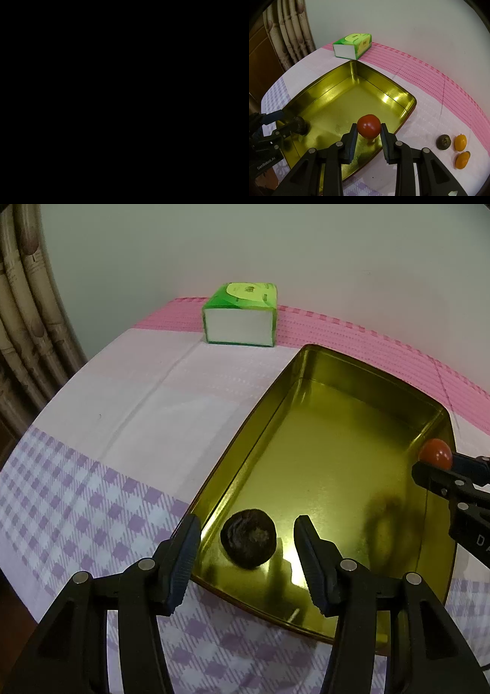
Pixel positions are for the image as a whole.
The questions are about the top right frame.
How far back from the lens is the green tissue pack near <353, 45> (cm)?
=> 24.5 cm
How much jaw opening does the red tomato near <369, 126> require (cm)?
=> 3.0 cm
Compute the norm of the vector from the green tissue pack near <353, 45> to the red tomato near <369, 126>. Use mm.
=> 251 mm
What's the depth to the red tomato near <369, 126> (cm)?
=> 10.5 cm
